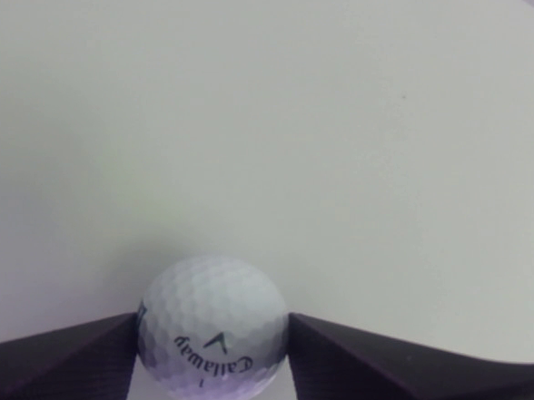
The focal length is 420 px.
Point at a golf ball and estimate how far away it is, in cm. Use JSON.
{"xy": [212, 330], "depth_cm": 12.0}
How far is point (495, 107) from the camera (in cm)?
18.2
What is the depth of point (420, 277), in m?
0.15
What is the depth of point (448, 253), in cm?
15.2
